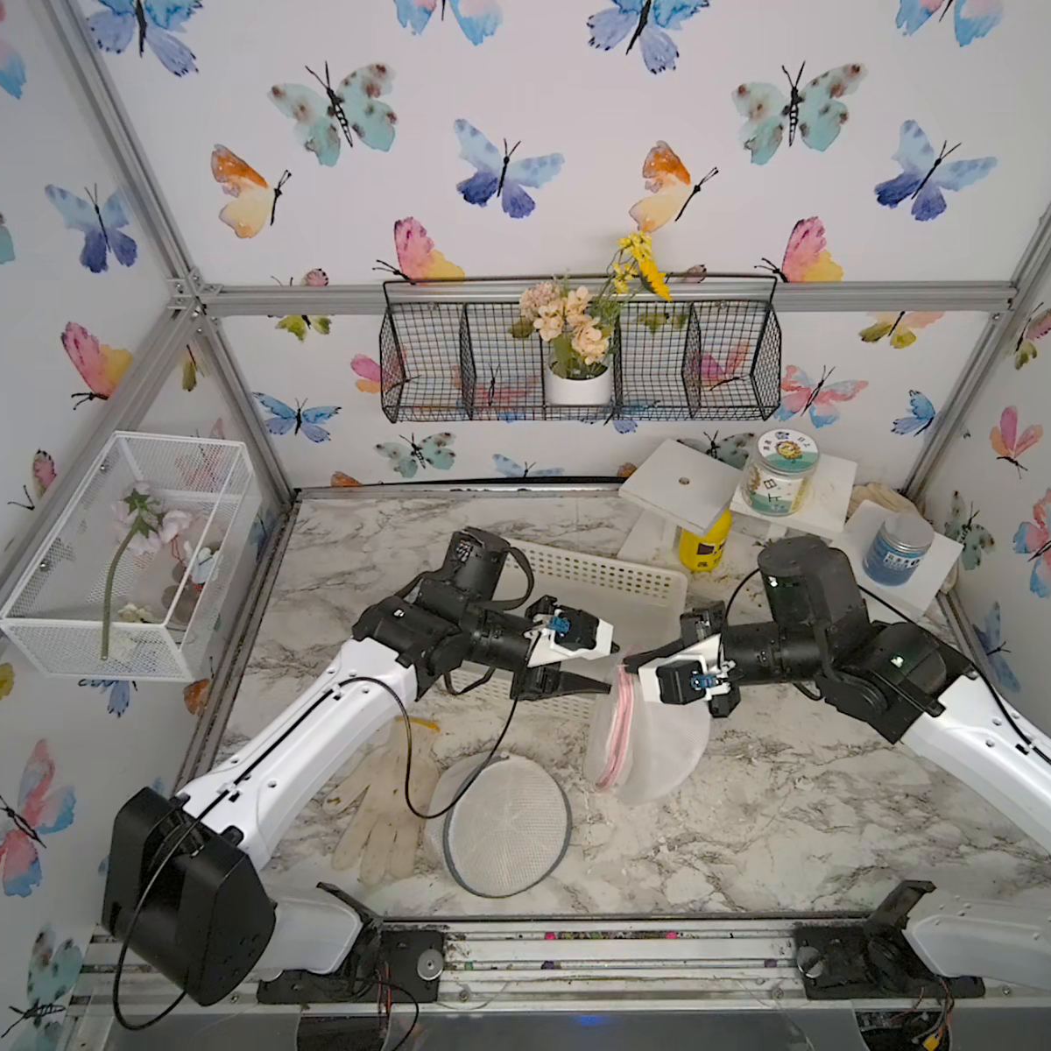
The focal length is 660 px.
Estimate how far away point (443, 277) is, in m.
0.960
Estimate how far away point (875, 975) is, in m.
0.722
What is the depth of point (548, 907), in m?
0.799
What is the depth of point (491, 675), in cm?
70.3
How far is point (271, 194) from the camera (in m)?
0.868
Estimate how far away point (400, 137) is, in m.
0.824
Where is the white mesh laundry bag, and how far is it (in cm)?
(508, 825), 80.8 cm
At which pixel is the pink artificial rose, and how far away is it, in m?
(143, 525), 0.760 m
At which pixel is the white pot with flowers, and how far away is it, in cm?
(571, 325), 82.5 cm
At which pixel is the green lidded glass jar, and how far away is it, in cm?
(777, 483), 84.5 cm
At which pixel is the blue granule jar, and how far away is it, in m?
(896, 549), 0.853 m
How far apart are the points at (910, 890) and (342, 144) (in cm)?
108.2
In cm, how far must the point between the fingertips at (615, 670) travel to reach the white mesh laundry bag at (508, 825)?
26.3
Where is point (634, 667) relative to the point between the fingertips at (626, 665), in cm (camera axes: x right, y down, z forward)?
0.6, 0.0, -1.6
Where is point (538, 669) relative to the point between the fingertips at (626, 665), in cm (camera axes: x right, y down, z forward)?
-8.8, 0.0, -2.4
